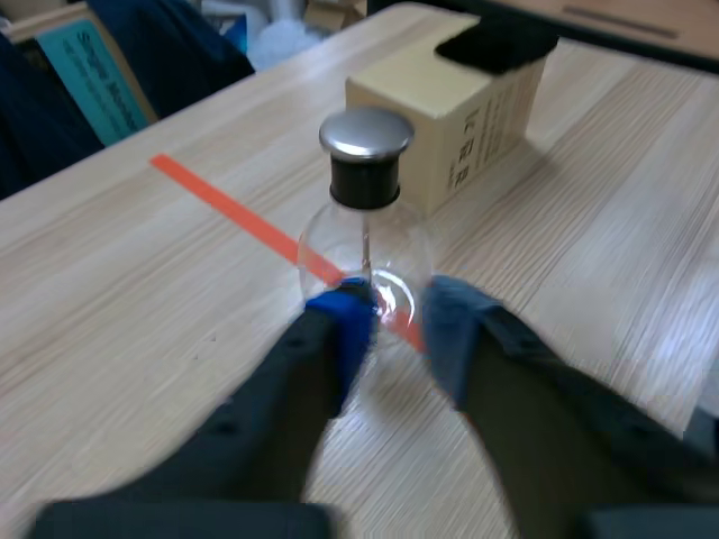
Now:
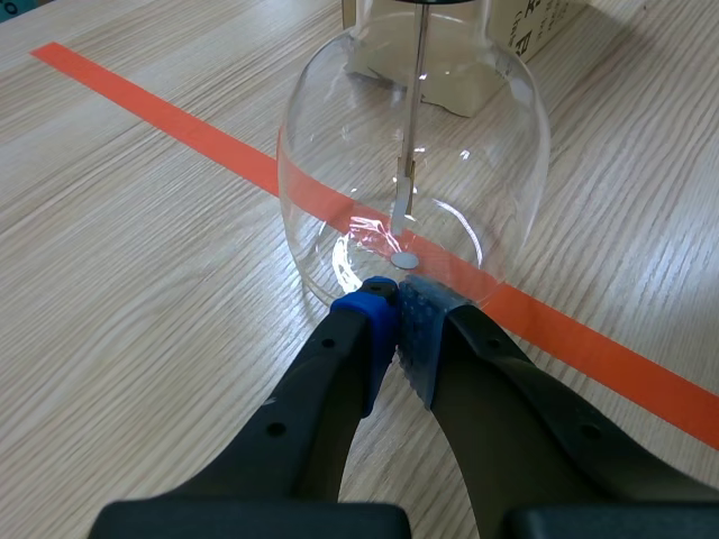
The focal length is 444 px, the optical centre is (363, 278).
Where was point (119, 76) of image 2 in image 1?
[204, 180]
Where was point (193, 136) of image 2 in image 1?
[251, 225]
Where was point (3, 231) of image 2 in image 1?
[139, 281]
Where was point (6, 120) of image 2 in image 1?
[136, 209]
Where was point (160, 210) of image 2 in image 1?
[230, 273]
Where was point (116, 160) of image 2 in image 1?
[203, 239]
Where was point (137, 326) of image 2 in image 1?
[217, 340]
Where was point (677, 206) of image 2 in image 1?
[544, 284]
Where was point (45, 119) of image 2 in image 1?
[159, 209]
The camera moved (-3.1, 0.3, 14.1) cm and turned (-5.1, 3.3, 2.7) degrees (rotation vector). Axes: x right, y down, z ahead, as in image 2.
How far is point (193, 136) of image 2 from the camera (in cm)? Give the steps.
Match in image 1: (251, 225)
Lens distortion: small
Corrected for the turn = (251, 225) rotated by (5.1, -3.3, -2.7) degrees = (218, 189)
Shift in y = 189 - 136 = 53 px
Pixels from centre = 189 - 278 = -89 px
Depth = (focal length · move down - pixels from centre · move ahead) / shift = (444 · 0.3 - (-89) · 14.1) / 53 = (133.2 - (-1254.9)) / 53 = 1388.1 / 53 = 26.2 cm
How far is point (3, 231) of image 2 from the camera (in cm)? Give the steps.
Match in image 1: (139, 281)
Lens distortion: small
Corrected for the turn = (139, 281) rotated by (5.1, -3.3, -2.7) degrees = (105, 252)
Shift in x = 105 - 3 = 102 px
Pixels from centre = 105 - 363 = -258 px
Depth = (focal length · move right - pixels from centre · move ahead) / shift = (444 · (-3.1) - (-258) · 14.1) / 102 = (-1376.4 - (-3637.8)) / 102 = 2261.4 / 102 = 22.2 cm
